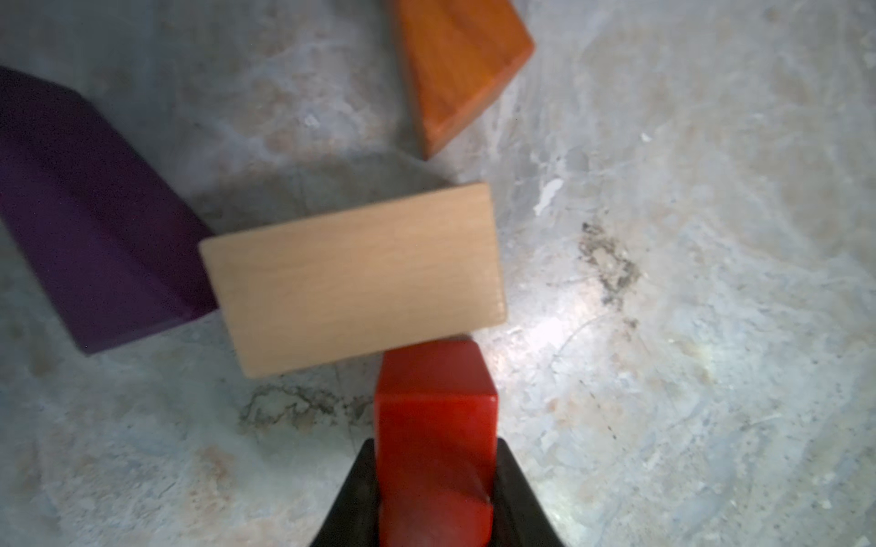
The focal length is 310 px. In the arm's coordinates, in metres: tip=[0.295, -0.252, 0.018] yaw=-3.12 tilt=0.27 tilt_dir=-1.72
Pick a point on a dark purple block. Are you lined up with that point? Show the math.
Dark purple block: at (95, 214)
Spot straight below the gripper: (431, 430)
Offset right in the image ~ -0.069 m
Offset up in the image ~ 0.068 m
Image right, in the arm's axes = (cos(yaw), sin(yaw)) = (cos(-3.12), sin(-3.12)) = (-1.000, -0.022)
Image up, in the arm's axes = (-sin(yaw), cos(yaw)) = (0.022, -1.000)
Move = offset right * image right + offset up * image up = -0.069 * (-1.000, -0.022) + 0.068 * (0.022, -1.000) = (0.070, -0.066) m
Goal = tip + move = (0.295, -0.252) + (0.070, -0.066) = (0.365, -0.318) m
Length of the move = sqrt(0.070**2 + (-0.066)**2) = 0.096 m
Lined up (within 0.02 m)? 0.096 >= 0.02, so no
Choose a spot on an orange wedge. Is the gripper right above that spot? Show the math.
Orange wedge: at (460, 66)
Spot straight below the gripper: (431, 430)
Offset right in the image ~ 0.004 m
Offset up in the image ~ 0.092 m
Image right, in the arm's axes = (cos(yaw), sin(yaw)) = (cos(-3.12), sin(-3.12)) = (-1.000, -0.022)
Image up, in the arm's axes = (-sin(yaw), cos(yaw)) = (0.022, -1.000)
Move = offset right * image right + offset up * image up = 0.004 * (-1.000, -0.022) + 0.092 * (0.022, -1.000) = (-0.002, -0.092) m
Goal = tip + move = (0.295, -0.252) + (-0.002, -0.092) = (0.293, -0.344) m
Length of the move = sqrt((-0.002)**2 + (-0.092)**2) = 0.092 m
Lined up (within 0.02 m)? 0.092 >= 0.02, so no
